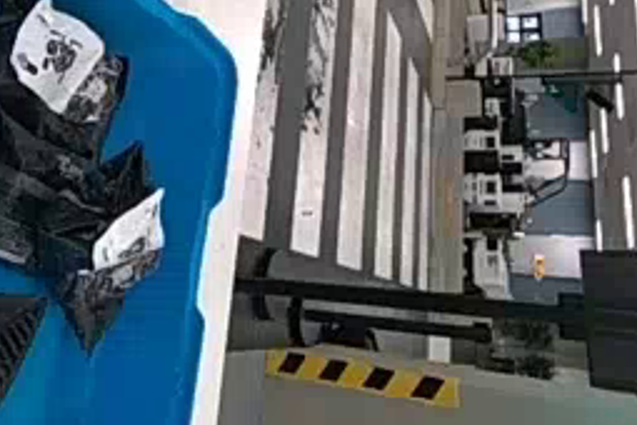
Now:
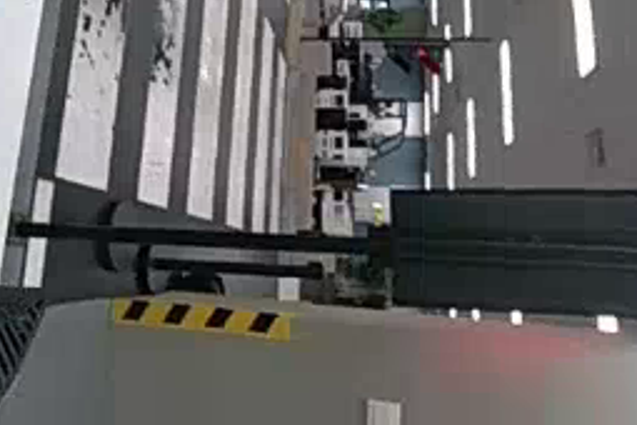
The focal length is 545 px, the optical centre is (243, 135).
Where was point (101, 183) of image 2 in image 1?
[257, 233]
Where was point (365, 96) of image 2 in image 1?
[520, 136]
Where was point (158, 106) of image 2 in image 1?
[309, 155]
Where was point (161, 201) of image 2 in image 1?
[312, 250]
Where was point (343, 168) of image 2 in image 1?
[496, 215]
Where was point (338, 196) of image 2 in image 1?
[492, 245]
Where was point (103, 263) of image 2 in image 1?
[259, 313]
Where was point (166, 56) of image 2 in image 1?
[315, 105]
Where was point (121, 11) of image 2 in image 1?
[274, 64]
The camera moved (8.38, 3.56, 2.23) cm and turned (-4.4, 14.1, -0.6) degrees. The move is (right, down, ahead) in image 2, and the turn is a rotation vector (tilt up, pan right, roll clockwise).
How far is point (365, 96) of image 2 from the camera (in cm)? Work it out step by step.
Same point in image 1: (520, 136)
Lens distortion: small
Without the rotation = (520, 136) rotated by (4.4, -14.1, 0.6) degrees = (368, 98)
Parallax in x = 368 - 365 = 3 px, too small to triangulate
Depth by eye ≈ 1051.2 cm
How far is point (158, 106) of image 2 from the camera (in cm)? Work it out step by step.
Same point in image 1: (309, 155)
Lens distortion: small
Without the rotation = (309, 155) rotated by (4.4, -14.1, 0.6) degrees = (174, 113)
Parallax in x = 174 - 158 = 16 px
Pixels from centre = 174 - 243 = -69 px
Depth = (focal length * move right - pixels from centre * move ahead) / parallax = (545 * 8.38 - (-69) * 2.23) / 16 = (4567.1 - (-153.87)) / 16 = 4720.97 / 16 = 295.1 cm
